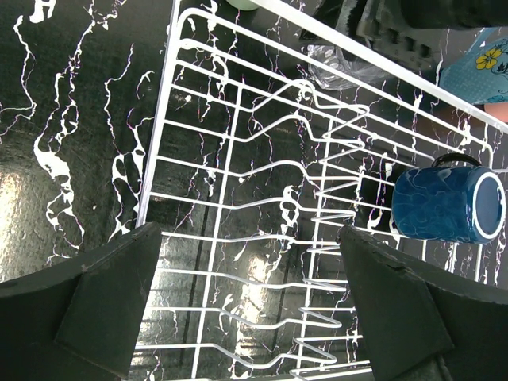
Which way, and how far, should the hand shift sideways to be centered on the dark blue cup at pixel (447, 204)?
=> right 7.8 inches
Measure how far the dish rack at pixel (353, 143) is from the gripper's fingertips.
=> 10.4 inches
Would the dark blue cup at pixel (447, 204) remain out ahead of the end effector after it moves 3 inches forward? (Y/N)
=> Y
